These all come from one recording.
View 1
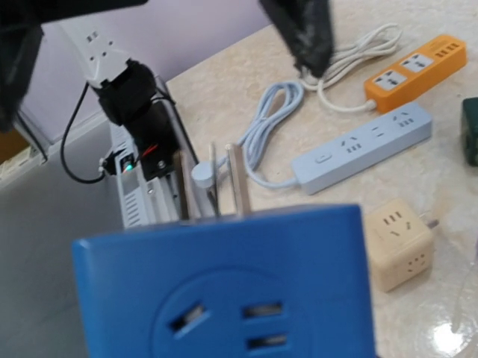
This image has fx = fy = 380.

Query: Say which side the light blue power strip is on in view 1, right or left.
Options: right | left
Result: right
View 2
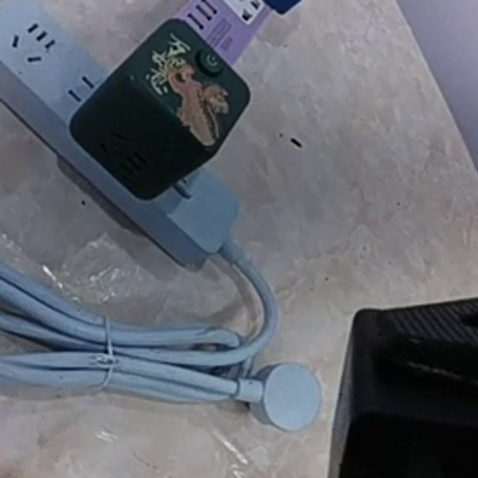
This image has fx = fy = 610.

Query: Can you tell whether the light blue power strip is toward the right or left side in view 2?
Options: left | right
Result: left
